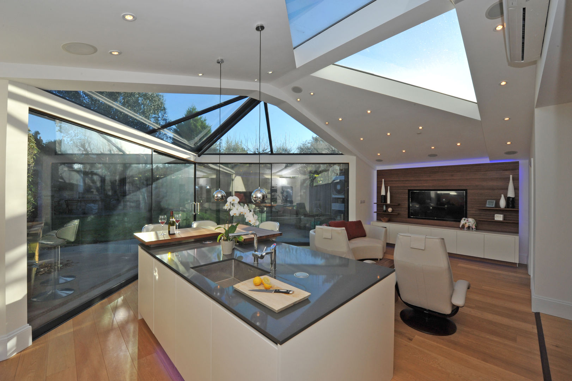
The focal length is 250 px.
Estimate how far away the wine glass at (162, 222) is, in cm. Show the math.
Edge pixels: (164, 215), (164, 237)
Physical size across the line of sight ≈ 26.1 cm
Size in the image = 237 − 215 = 22 px
Depth = focal length × physical size / size in the image = 250 × 26.1 / 22 = 296.6 cm
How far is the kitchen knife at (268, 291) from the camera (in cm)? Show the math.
Edge pixels: (250, 289), (294, 292)
Physical size across the line of sight ≈ 25.1 cm
Size in the image = √((294 − 250)² + (292 − 289)²) = 44 px
Depth = focal length × physical size / size in the image = 250 × 25.1 / 44 = 142.6 cm
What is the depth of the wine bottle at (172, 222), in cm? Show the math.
Edge pixels: (172, 210), (172, 234)
Physical size across the line of sight ≈ 27.9 cm
Size in the image = 234 − 210 = 24 px
Depth = focal length × physical size / size in the image = 250 × 27.9 / 24 = 290.6 cm
